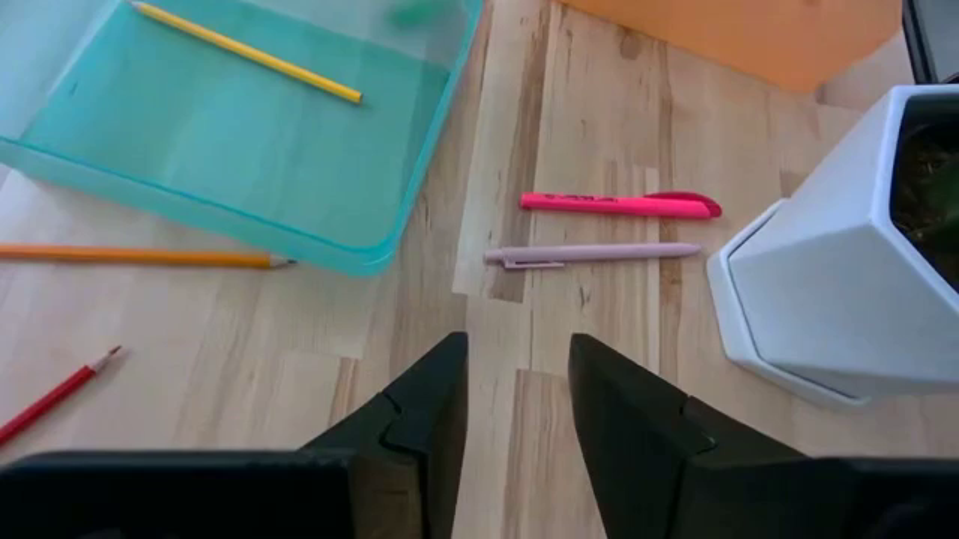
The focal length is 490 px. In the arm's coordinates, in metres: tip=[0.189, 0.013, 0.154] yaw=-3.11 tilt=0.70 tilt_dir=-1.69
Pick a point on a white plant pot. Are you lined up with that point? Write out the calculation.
White plant pot: pixel (836, 306)
Where the gripper would land if lowered vertically: (464, 411)
Error right in the image ≈ 0.160 m
Error up in the image ≈ 0.040 m
Image right, in the arm's axes = (cos(yaw), sin(yaw)) = (cos(-3.11), sin(-3.11)) = (-1.000, -0.032)
Image up, in the arm's axes = (-sin(yaw), cos(yaw)) = (0.032, -1.000)
Move = error right × image right + error up × image up = 0.160 × (-1.000, -0.032) + 0.040 × (0.032, -1.000) = (-0.159, -0.045) m
Goal = tip + move = (0.189, 0.013) + (-0.159, -0.045) = (0.030, -0.032) m
Distance to move = √((-0.159)² + (-0.045)²) = 0.165 m
Lined up (within 0.02 m)? 0.165 ≥ 0.02, so no
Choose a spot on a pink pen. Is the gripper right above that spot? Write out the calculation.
Pink pen: pixel (517, 256)
Where the gripper would land if lowered vertically: (464, 411)
Error right in the image ≈ 0.032 m
Error up in the image ≈ 0.093 m
Image right, in the arm's axes = (cos(yaw), sin(yaw)) = (cos(-3.11), sin(-3.11)) = (-1.000, -0.032)
Image up, in the arm's axes = (-sin(yaw), cos(yaw)) = (0.032, -1.000)
Move = error right × image right + error up × image up = 0.032 × (-1.000, -0.032) + 0.093 × (0.032, -1.000) = (-0.029, -0.094) m
Goal = tip + move = (0.189, 0.013) + (-0.029, -0.094) = (0.160, -0.081) m
Distance to move = √((-0.029)² + (-0.094)²) = 0.098 m
Lined up (within 0.02 m)? 0.098 ≥ 0.02, so no
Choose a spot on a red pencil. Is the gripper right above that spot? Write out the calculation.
Red pencil: pixel (71, 384)
Where the gripper would land if lowered vertically: (464, 411)
Error right in the image ≈ -0.205 m
Error up in the image ≈ 0.011 m
Image right, in the arm's axes = (cos(yaw), sin(yaw)) = (cos(-3.11), sin(-3.11)) = (-1.000, -0.032)
Image up, in the arm's axes = (-sin(yaw), cos(yaw)) = (0.032, -1.000)
Move = error right × image right + error up × image up = -0.205 × (-1.000, -0.032) + 0.011 × (0.032, -1.000) = (0.205, -0.004) m
Goal = tip + move = (0.189, 0.013) + (0.205, -0.004) = (0.394, 0.009) m
Distance to move = √(0.205² + (-0.004)²) = 0.205 m
Lined up (within 0.02 m)? 0.205 ≥ 0.02, so no
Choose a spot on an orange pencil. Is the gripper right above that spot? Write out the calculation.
Orange pencil: pixel (108, 255)
Where the gripper would land if lowered vertically: (464, 411)
Error right in the image ≈ -0.203 m
Error up in the image ≈ 0.082 m
Image right, in the arm's axes = (cos(yaw), sin(yaw)) = (cos(-3.11), sin(-3.11)) = (-1.000, -0.032)
Image up, in the arm's axes = (-sin(yaw), cos(yaw)) = (0.032, -1.000)
Move = error right × image right + error up × image up = -0.203 × (-1.000, -0.032) + 0.082 × (0.032, -1.000) = (0.206, -0.076) m
Goal = tip + move = (0.189, 0.013) + (0.206, -0.076) = (0.395, -0.063) m
Distance to move = √(0.206² + (-0.076)²) = 0.220 m
Lined up (within 0.02 m)? 0.220 ≥ 0.02, so no
